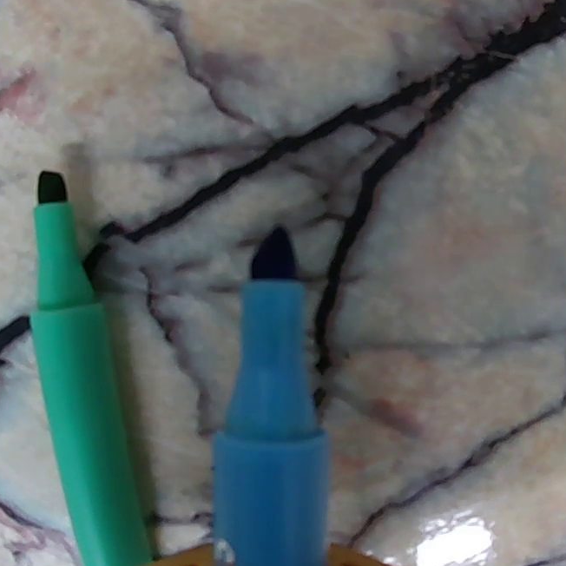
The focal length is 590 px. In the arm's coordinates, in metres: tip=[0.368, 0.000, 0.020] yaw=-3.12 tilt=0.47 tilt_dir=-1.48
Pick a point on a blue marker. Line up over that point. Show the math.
Blue marker: at (253, 563)
Where the gripper would land: (286, 524)
Error right in the picture ≈ -0.003 m
Error up in the picture ≈ 0.011 m (measured parallel to the ground, though from here the point appears below the landing spot)
Picture right, in the arm's axes = (cos(yaw), sin(yaw)) = (cos(-3.12), sin(-3.12)) = (-1.000, -0.022)
Picture up, in the arm's axes = (-sin(yaw), cos(yaw)) = (0.022, -1.000)
Move = error right * picture right + error up * picture up = -0.003 * (-1.000, -0.022) + 0.011 * (0.022, -1.000) = (0.003, -0.011) m
New position = tip + move = (0.368, 0.000) + (0.003, -0.011) = (0.371, -0.011) m
Length of the move = sqrt(0.003^2 + (-0.011)^2) = 0.011 m
Lined up to begin with (within 0.02 m)? 0.011 < 0.02, so yes
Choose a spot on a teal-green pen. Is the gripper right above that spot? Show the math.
Teal-green pen: at (68, 323)
Where the gripper would land: (286, 524)
Error right in the picture ≈ -0.038 m
Error up in the picture ≈ 0.034 m
Picture right, in the arm's axes = (cos(yaw), sin(yaw)) = (cos(-3.12), sin(-3.12)) = (-1.000, -0.022)
Picture up, in the arm's axes = (-sin(yaw), cos(yaw)) = (0.022, -1.000)
Move = error right * picture right + error up * picture up = -0.038 * (-1.000, -0.022) + 0.034 * (0.022, -1.000) = (0.039, -0.033) m
New position = tip + move = (0.368, 0.000) + (0.039, -0.033) = (0.407, -0.033) m
Length of the move = sqrt(0.039^2 + (-0.033)^2) = 0.051 m
Lined up (within 0.02 m)? 0.051 >= 0.02, so no
